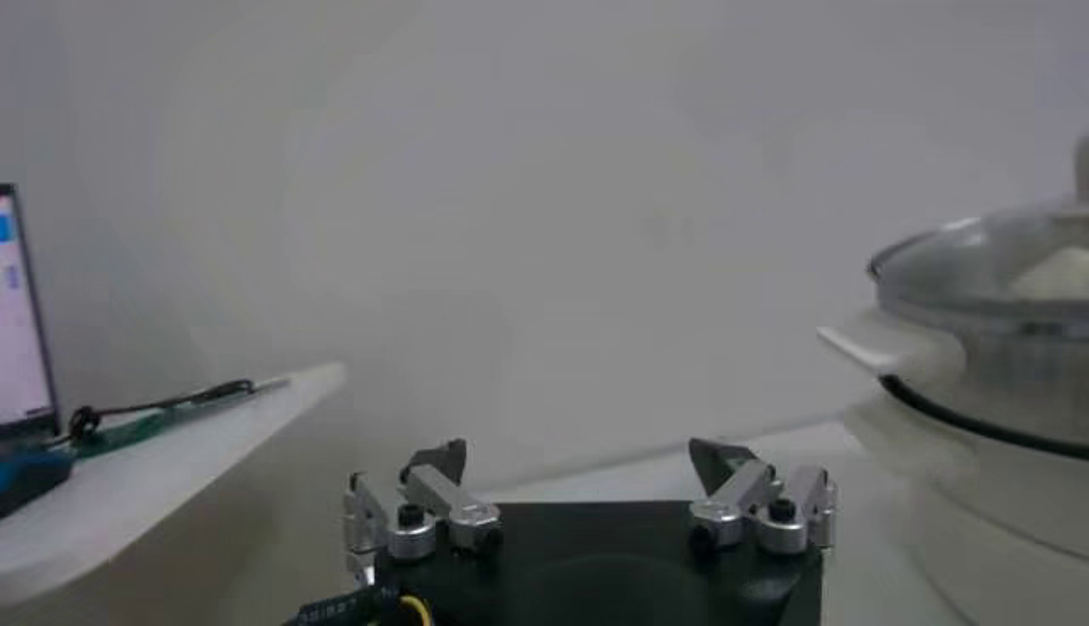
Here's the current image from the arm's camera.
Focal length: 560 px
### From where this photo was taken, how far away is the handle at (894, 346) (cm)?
30.5 cm or so.

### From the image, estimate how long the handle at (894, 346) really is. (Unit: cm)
Roughly 7.9 cm.

